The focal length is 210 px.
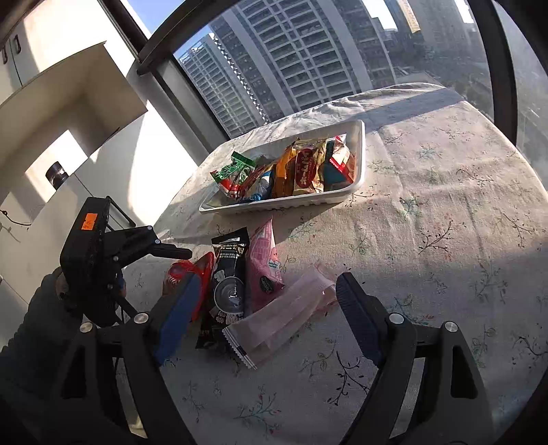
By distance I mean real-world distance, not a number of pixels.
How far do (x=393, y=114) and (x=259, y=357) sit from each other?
1.505 feet

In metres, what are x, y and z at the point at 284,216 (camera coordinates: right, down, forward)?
(0.022, -0.005, 0.278)

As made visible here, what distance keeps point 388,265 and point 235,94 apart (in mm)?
767

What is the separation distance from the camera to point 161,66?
1.847 feet

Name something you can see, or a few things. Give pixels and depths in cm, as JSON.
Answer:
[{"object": "floral cloth", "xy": [445, 205], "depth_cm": 16.0}, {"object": "translucent pink packet", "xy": [291, 315], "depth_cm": 16.2}, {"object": "black bag", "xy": [228, 274], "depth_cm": 21.7}, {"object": "red bag", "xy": [206, 267], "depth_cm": 22.7}, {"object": "pink bag", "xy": [264, 260], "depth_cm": 21.3}, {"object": "white tray", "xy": [360, 154], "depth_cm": 24.0}]

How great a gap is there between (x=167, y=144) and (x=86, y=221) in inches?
24.99

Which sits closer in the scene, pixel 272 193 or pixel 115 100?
pixel 272 193

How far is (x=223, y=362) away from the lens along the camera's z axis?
0.550 ft

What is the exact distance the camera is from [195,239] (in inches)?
13.98

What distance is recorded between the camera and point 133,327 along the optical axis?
0.203 feet

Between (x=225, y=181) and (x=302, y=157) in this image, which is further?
(x=225, y=181)

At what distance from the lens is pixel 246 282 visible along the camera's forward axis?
215 millimetres

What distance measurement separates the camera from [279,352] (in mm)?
154

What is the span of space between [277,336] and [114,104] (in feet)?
3.286

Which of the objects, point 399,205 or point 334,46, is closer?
point 399,205

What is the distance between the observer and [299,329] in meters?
0.162

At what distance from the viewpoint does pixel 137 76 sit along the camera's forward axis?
0.556m

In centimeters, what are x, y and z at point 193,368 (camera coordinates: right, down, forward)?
(-7.8, 15.7, 17.3)
